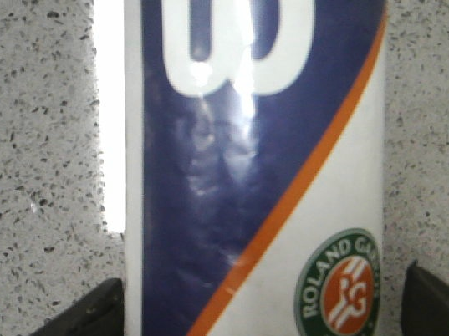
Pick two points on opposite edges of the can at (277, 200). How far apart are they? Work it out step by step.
True size ≈ 5.2 cm
Edge pixels: (126, 200), (381, 200)
Size in pixels = 381 - 126 = 255 px
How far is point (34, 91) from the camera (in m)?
0.15
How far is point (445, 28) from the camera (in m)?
0.17
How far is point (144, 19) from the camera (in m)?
0.08
